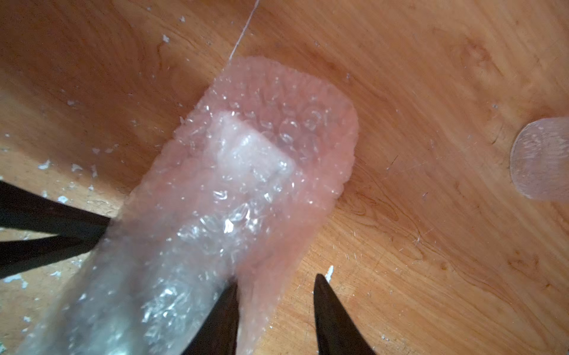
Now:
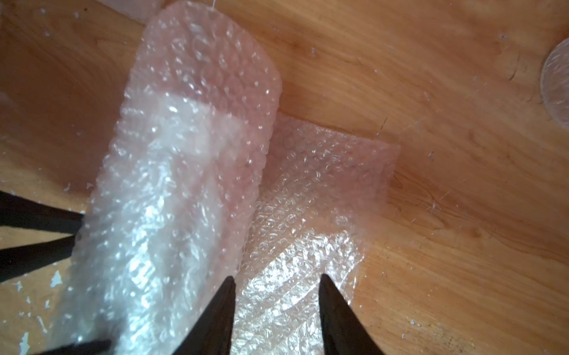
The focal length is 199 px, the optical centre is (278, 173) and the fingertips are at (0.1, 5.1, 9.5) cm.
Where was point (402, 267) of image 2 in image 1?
[384, 289]
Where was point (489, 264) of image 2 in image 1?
[448, 292]
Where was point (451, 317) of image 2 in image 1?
[412, 334]
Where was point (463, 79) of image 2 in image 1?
[460, 135]
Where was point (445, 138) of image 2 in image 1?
[438, 183]
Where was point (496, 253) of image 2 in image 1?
[454, 284]
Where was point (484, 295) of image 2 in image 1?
[439, 317]
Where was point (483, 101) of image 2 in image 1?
[470, 157]
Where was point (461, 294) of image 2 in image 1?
[424, 315]
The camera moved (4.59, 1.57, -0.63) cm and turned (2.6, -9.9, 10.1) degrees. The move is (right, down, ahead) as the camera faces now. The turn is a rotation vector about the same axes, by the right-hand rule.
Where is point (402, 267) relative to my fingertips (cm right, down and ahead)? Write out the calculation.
In image 1: (384, 289)
Lens distortion: small
With the camera's turn undone = (384, 289) rotated by (-2.6, 9.9, -10.1) degrees = (461, 291)
Disparity in x = 461 - 402 = 59 px
Pixels from centre = 461 - 278 = 183 px
Depth = (focal length * move right - pixels from centre * move ahead) / disparity = (199 * 4.59 - 183 * (-0.63)) / 59 = (913.41 - (-115.29)) / 59 = 1028.7 / 59 = 17.4 cm
Right of the camera ~ 10.8 cm
Down from the camera ~ 7.8 cm
Offset = (right, down, depth) - fingertips = (10.8, 7.8, 17.4) - (0.1, 5.1, 9.5) = (10.7, 2.7, 7.9) cm
Is that point where the fingertips would close? no
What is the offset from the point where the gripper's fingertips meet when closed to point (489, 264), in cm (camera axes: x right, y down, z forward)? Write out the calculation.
In image 1: (448, 292)
Lens distortion: small
With the camera's turn undone = (448, 292) rotated by (-2.6, 9.9, -10.1) degrees = (551, 288)
Disparity in x = 551 - 489 = 62 px
Pixels from centre = 551 - 278 = 273 px
Depth = (focal length * move right - pixels from centre * move ahead) / disparity = (199 * 4.59 - 273 * (-0.63)) / 62 = (913.41 - (-171.99)) / 62 = 1085.4 / 62 = 17.5 cm
Right of the camera ~ 18.6 cm
Down from the camera ~ 7.5 cm
Offset = (right, down, depth) - fingertips = (18.6, 7.5, 17.5) - (0.1, 5.1, 9.5) = (18.5, 2.4, 8.0) cm
Is that point where the fingertips would close? no
